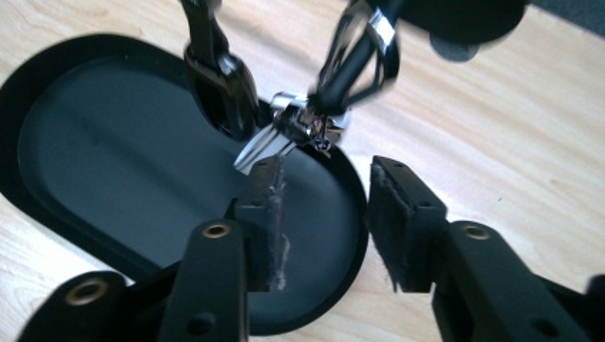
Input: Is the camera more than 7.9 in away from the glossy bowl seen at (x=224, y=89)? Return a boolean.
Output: False
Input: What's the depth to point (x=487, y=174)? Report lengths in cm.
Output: 26.4 cm
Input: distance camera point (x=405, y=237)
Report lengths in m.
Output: 0.075 m
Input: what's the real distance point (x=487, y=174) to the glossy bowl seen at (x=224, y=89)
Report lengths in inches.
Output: 9.1 in
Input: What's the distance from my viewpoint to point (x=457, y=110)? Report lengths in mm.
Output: 280 mm
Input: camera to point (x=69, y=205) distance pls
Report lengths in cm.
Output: 23.8 cm
